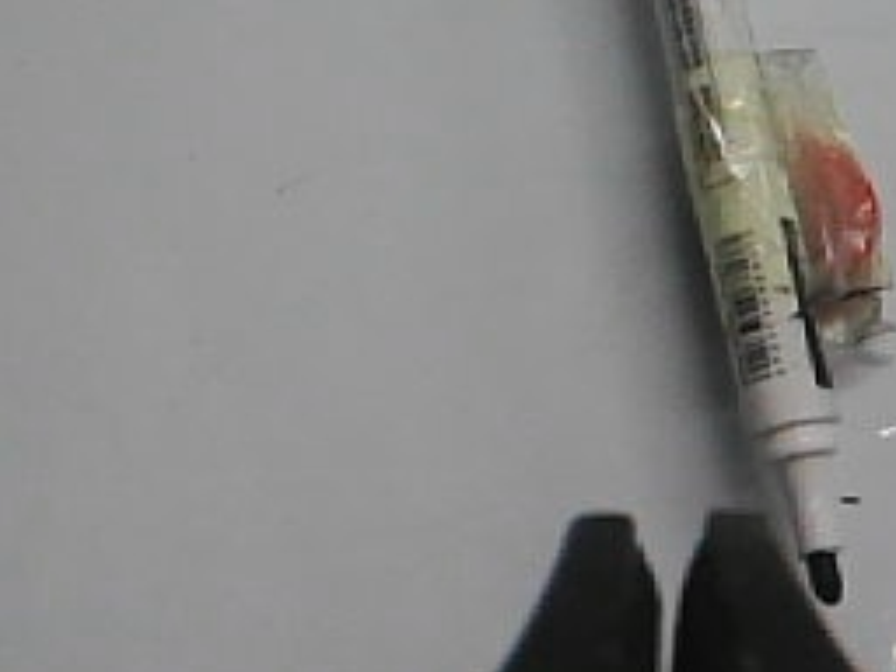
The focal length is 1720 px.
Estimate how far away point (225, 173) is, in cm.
30.7
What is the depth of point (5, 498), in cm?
29.1
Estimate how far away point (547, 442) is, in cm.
28.9
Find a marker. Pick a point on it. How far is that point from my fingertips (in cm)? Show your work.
Where the fingertips would meet: at (661, 637), depth ~ 11.6 cm
Marker: at (729, 155), depth ~ 27.5 cm
Forward = object depth - fingertip depth = 27.5 - 11.6 = 15.9 cm
Right of the fingertips ~ 1.0 cm
Down from the fingertips ~ -3.2 cm
Straight-line distance = sqrt(forward**2 + right**2 + down**2) = sqrt(15.9**2 + 1.0**2 + (-3.2)**2) = 16.2 cm
